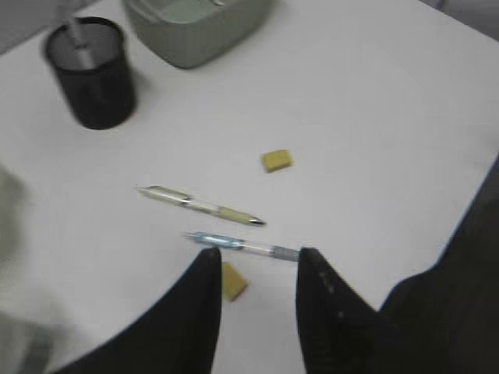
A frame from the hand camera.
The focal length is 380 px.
I need to line up with the translucent blue pen. How far sideways? Measure in centimetres. No need to be exact. left: 5 cm
I need to line up with the pen holder @ (99, 93). How far sideways? Measure in centimetres. No need to be exact. left: 17 cm
I need to line up with the yellow eraser @ (276, 160). How far sideways? Measure in centimetres. No need to be exact. right: 3 cm
Teleop check — nudging the hand 60 cm forward, would it still be short of the translucent blue pen? no
Along the approach vector, what's the offset from the TCP to the yellow eraser @ (276, 160)? Measure in centimetres. No need to be exact. ~32 cm
